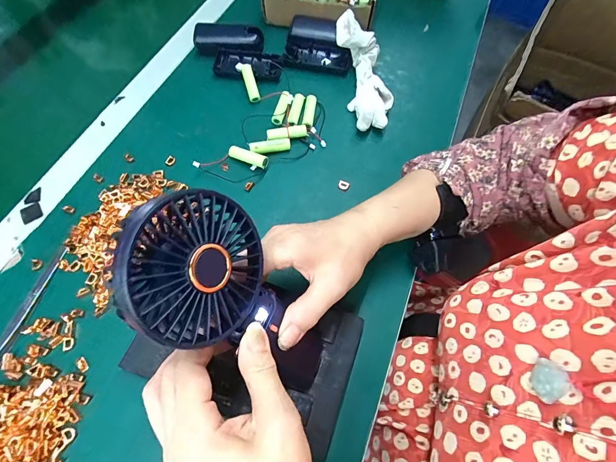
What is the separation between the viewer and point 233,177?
401 mm

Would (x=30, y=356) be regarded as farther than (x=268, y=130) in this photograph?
No

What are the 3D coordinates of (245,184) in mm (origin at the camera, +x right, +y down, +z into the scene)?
(-74, -55, 391)

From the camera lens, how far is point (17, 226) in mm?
364

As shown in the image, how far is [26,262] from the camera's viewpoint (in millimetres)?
344

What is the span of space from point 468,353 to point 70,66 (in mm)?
1300

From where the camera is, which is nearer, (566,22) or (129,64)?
(566,22)

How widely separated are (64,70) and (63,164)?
86.7cm

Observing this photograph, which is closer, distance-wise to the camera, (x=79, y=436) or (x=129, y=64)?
(x=79, y=436)

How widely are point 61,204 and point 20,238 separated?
53 mm

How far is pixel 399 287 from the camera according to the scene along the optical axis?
34.3 cm

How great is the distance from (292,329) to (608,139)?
273mm

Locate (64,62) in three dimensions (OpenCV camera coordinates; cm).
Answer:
(-74.8, -51.7, 100.4)

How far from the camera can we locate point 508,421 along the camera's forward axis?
0.219 metres

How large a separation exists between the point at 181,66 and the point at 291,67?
157 millimetres

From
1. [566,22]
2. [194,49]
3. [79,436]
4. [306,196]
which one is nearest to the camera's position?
[79,436]

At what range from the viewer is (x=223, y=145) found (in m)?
0.412

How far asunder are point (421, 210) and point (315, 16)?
1.191 ft

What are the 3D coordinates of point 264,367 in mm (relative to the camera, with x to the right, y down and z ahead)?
(-27, 84, 204)

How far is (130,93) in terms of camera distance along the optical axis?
0.459 metres

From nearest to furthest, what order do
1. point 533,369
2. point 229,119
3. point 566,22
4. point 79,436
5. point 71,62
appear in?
point 533,369 < point 79,436 < point 229,119 < point 566,22 < point 71,62

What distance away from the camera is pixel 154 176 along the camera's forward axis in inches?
15.50

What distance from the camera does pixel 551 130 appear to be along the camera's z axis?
28.3 centimetres
